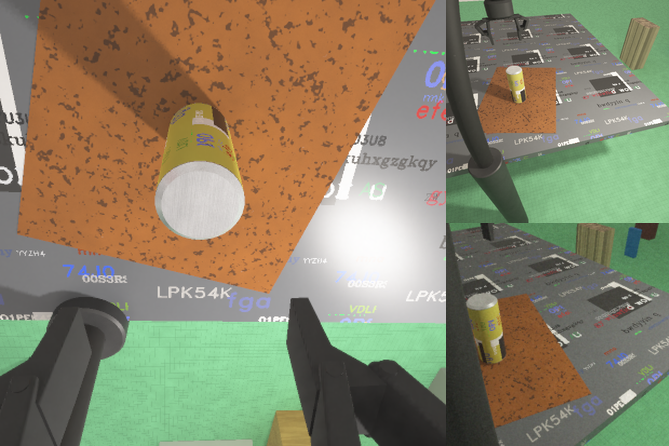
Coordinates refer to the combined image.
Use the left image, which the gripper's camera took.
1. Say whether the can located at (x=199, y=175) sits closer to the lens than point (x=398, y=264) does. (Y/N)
Y
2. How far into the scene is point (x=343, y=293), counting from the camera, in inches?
17.5
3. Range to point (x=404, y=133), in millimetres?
337
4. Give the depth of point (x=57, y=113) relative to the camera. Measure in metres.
0.308
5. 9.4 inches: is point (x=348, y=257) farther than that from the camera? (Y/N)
Y
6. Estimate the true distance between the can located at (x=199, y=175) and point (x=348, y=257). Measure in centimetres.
27.2
